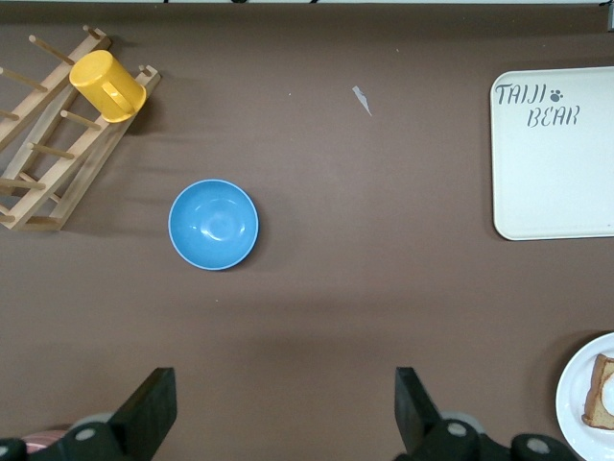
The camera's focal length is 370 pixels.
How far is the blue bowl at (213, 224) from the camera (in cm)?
56.1
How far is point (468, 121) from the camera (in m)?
0.581
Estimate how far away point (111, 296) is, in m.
0.603
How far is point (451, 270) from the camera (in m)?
0.588
